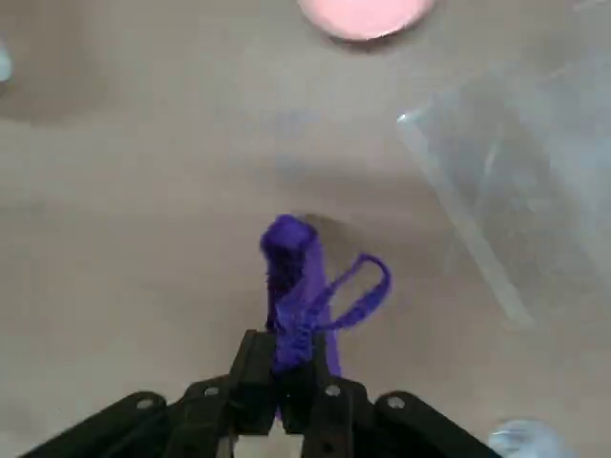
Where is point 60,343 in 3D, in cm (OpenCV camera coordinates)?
(-37.5, 16.7, 55.3)

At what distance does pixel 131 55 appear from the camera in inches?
16.98

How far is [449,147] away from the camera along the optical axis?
0.42m

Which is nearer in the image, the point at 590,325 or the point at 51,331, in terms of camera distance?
the point at 590,325

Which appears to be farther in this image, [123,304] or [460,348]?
[123,304]

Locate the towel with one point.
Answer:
(296, 287)

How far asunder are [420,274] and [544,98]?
23.6cm

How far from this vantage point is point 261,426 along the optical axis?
110mm

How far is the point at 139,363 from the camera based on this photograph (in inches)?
21.50

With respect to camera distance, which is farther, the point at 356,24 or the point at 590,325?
the point at 590,325

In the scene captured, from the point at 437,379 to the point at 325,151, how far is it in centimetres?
33.7

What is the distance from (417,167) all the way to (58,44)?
45.1 cm

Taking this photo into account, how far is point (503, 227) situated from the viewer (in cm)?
43.4

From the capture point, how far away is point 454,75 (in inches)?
15.66

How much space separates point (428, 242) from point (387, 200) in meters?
0.07

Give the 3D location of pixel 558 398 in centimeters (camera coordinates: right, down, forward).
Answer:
(32.9, 21.8, 48.1)

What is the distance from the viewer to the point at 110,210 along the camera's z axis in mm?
488

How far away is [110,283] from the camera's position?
0.52 m
